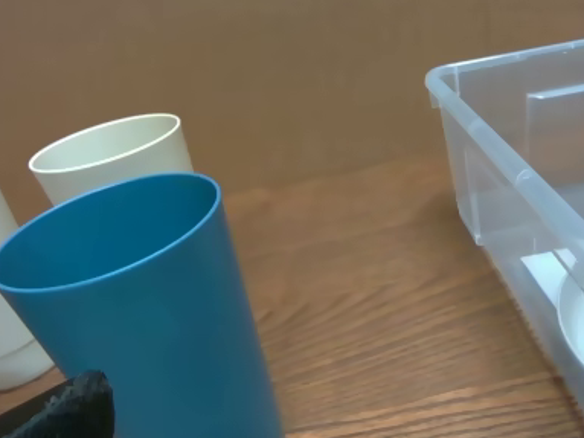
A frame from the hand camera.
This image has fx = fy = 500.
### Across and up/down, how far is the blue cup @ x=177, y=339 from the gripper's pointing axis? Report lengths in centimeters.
left by 6.8 cm, then down by 4.8 cm

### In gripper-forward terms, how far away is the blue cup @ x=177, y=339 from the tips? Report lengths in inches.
3.0 in

